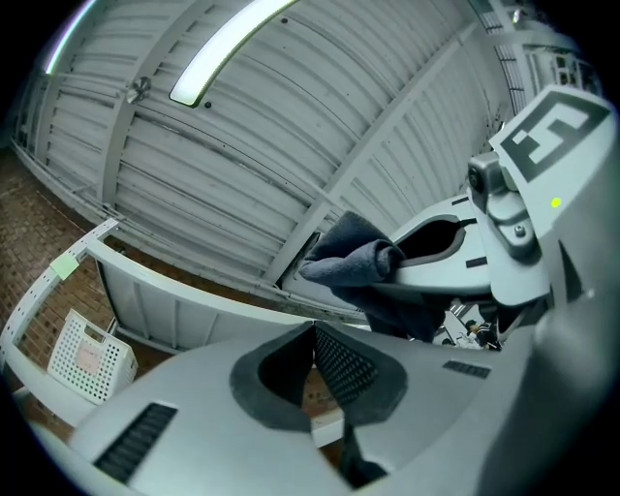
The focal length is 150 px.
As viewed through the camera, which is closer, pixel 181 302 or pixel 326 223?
pixel 181 302

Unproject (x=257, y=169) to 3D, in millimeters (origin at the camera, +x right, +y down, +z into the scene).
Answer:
(-452, -693, 1109)

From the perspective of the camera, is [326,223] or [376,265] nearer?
[376,265]

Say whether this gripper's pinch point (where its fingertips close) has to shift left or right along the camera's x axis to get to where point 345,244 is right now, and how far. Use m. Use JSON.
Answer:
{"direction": "right", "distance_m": 0.021}

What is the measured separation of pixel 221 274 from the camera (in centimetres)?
120.9

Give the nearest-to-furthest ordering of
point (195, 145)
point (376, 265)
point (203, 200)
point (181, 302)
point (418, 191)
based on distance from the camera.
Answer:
point (376, 265)
point (181, 302)
point (195, 145)
point (203, 200)
point (418, 191)

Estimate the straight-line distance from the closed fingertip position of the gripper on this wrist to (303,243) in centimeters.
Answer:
127.5

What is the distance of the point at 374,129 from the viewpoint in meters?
1.005

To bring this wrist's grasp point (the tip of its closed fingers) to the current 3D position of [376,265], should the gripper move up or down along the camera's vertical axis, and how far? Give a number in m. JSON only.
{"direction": "up", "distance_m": 0.043}

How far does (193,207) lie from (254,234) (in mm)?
653

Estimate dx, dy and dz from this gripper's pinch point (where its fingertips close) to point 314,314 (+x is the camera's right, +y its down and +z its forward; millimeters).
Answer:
(39, 736, 1606)

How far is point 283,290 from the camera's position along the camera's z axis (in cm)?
153.3

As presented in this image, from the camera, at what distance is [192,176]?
991 mm

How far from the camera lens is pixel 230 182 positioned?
3.668ft

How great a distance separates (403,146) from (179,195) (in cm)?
232.0

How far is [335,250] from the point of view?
12.5 cm

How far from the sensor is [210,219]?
1.234m

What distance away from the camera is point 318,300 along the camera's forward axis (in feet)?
5.565

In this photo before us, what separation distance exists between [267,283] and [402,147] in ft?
6.830

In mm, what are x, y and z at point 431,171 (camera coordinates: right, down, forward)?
(1609, -1047, 1479)

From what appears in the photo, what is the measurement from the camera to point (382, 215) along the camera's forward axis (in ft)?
5.480

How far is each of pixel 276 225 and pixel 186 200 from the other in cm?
90.6

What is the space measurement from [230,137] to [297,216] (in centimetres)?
93.4

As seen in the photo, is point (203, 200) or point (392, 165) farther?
point (392, 165)

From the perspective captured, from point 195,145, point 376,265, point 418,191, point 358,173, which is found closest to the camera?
point 376,265

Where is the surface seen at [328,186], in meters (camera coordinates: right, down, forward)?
(0.163, -0.569, 1.232)

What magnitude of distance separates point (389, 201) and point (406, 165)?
0.483 meters
